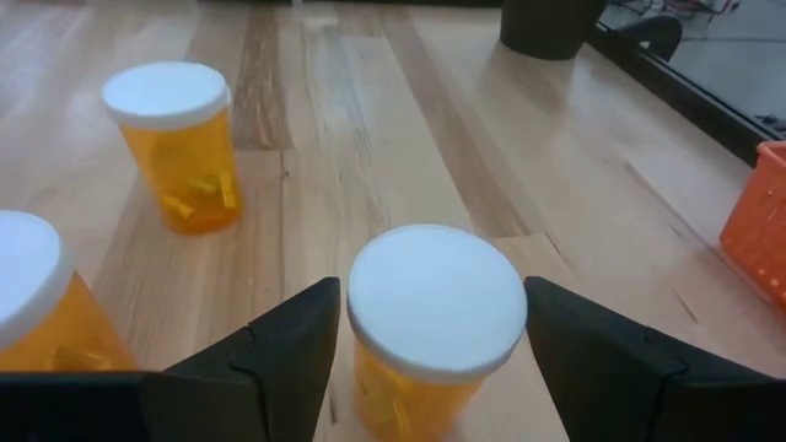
| the white cap at [437, 298] - width | 4.4 centimeters |
